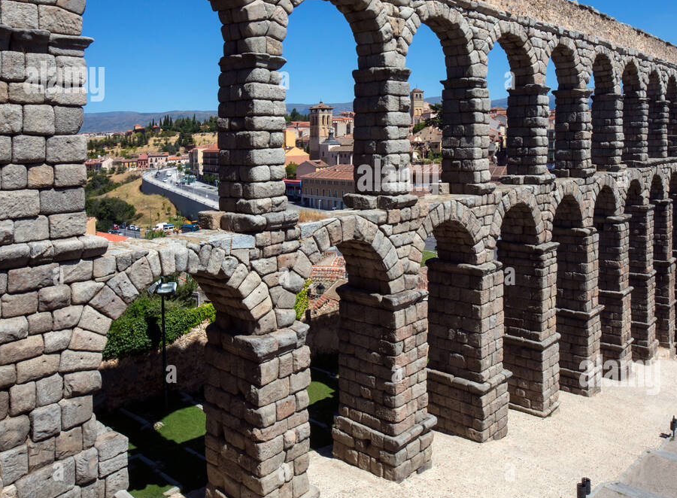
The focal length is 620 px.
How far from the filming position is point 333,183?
57367 mm

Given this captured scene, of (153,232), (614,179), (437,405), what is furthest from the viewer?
(153,232)

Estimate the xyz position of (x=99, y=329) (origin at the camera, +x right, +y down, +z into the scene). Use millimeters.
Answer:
(-3150, 1051, 8608)

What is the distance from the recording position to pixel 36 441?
27.0 ft

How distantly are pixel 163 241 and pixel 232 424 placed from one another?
3474mm

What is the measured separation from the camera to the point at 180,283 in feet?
113

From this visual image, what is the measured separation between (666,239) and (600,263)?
17.7ft

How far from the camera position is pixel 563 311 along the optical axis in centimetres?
1887

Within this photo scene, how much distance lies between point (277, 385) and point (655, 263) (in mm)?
19609

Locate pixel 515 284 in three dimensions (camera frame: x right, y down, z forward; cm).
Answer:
(499, 101, 1701)

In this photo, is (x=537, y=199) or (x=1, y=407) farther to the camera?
(x=537, y=199)

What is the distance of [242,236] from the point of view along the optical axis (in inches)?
395

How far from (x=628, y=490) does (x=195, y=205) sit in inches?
2307

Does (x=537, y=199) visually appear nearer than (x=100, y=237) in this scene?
No

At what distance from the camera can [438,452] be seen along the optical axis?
47.7 ft

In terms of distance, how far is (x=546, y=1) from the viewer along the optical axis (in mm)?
16426

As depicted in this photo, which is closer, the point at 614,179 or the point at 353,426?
the point at 353,426

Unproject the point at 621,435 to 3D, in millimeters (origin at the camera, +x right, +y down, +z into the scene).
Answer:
(7656, 5035, 16268)

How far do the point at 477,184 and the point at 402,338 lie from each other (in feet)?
13.5

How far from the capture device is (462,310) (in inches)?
588

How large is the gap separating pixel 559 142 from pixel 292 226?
1110 centimetres

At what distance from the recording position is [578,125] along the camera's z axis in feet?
58.0

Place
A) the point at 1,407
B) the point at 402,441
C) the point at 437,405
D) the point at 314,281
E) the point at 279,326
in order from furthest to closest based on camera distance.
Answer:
the point at 314,281 → the point at 437,405 → the point at 402,441 → the point at 279,326 → the point at 1,407
